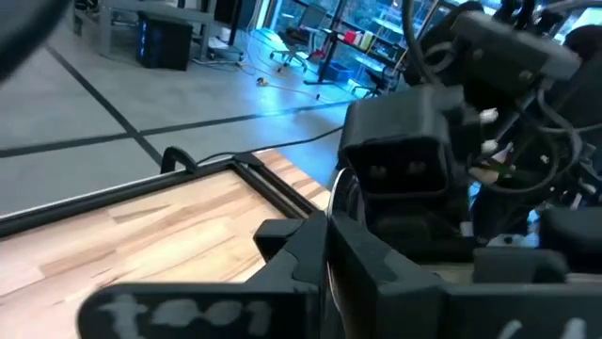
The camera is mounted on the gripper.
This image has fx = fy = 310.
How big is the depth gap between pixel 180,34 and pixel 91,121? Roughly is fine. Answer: My estimate is 111cm.
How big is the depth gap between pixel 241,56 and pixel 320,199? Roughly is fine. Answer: My estimate is 381cm.
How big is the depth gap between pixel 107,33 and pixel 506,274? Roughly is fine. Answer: My estimate is 291cm.
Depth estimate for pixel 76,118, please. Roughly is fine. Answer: Roughly 210cm from the viewpoint.
